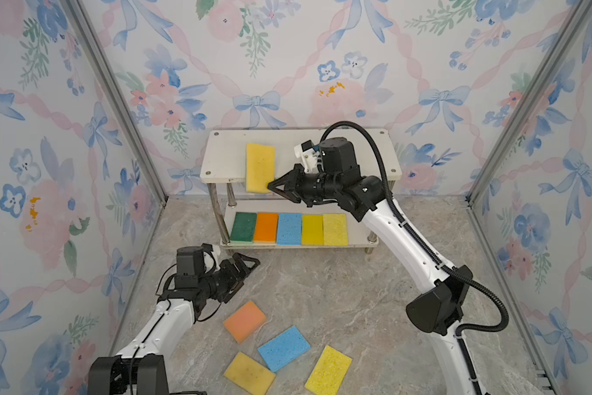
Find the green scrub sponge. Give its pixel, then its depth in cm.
(244, 223), 104.1 cm
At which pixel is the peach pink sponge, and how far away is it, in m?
(244, 322), 0.909 m
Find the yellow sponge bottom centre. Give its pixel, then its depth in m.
(326, 379), 0.814 m
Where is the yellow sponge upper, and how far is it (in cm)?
(312, 225), 104.0 cm
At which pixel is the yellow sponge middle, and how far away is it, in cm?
(334, 224), 104.7 cm
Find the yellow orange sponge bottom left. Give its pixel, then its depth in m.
(252, 376), 0.813 m
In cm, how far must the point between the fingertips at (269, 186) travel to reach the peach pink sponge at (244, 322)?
39.4
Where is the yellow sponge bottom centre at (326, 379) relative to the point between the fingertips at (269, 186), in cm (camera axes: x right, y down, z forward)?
14.1, 48.0, 3.2
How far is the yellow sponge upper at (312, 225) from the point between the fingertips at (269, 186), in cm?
29.6
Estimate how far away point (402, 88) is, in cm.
95.0
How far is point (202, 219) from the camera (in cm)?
116.5
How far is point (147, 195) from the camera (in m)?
1.18
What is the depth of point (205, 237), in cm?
111.4
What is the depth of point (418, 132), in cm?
105.9
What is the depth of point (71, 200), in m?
0.77
